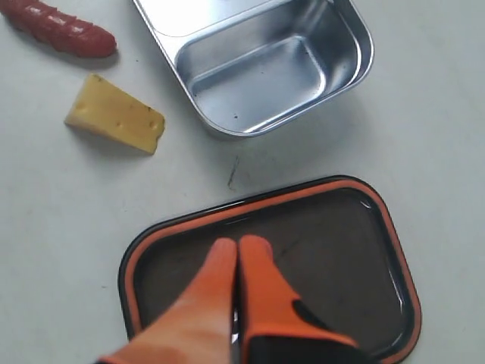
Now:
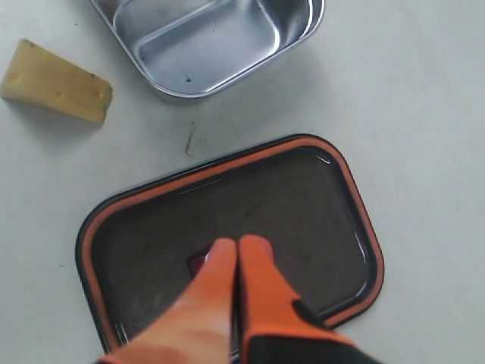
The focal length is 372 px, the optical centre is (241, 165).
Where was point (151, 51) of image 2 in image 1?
[204, 88]
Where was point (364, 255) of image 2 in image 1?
[401, 304]
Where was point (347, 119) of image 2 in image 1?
[389, 164]
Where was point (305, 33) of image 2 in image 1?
[352, 81]
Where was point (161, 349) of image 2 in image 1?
on the gripper
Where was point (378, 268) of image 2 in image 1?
[415, 320]
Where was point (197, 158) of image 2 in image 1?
[239, 192]
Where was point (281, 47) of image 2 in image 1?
[327, 91]
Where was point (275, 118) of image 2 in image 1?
[317, 158]
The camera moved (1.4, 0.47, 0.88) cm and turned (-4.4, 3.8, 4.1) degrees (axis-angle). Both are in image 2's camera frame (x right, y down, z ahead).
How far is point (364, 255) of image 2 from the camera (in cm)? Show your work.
Match in image 1: (401, 304)
Lens distortion: small
With the camera's turn undone = (401, 304) rotated by (4.4, -3.8, -4.1) degrees = (377, 259)
Parallax in x = 377 - 364 = 13 px
Pixels from centre = 377 - 241 = 136 px
Depth = (focal length * move right - pixels from centre * move ahead) / parallax = (372 * 1.4 - 136 * 0.88) / 13 = (520.8 - 119.68) / 13 = 401.12 / 13 = 30.9 cm
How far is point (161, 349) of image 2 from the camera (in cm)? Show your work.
Match in image 1: it moves with the camera, so can't triangulate
Estimated depth: about 6.2 cm
